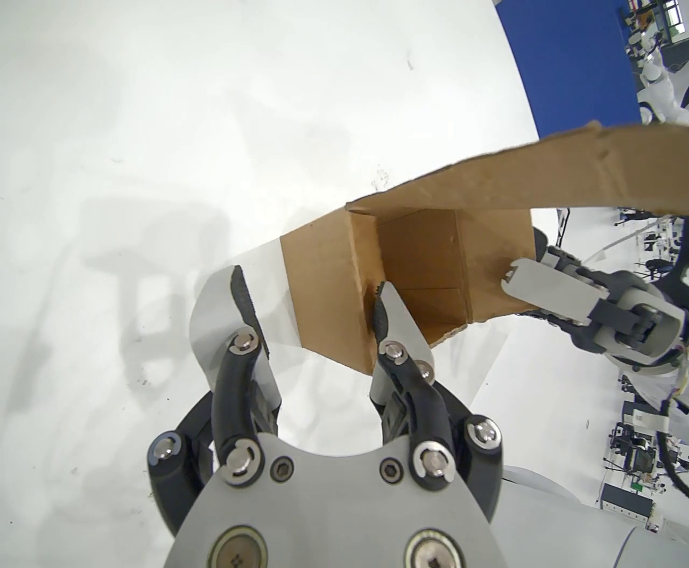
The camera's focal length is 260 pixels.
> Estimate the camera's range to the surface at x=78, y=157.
4.6 inches
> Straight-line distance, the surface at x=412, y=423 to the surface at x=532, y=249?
4.9 inches
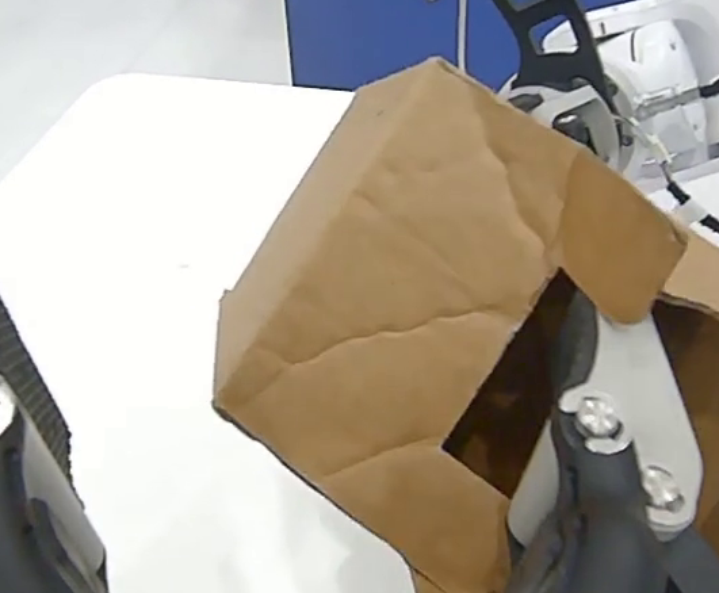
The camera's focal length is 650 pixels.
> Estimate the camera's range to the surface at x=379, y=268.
4.6 inches
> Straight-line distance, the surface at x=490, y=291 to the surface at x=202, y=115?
25.5 inches
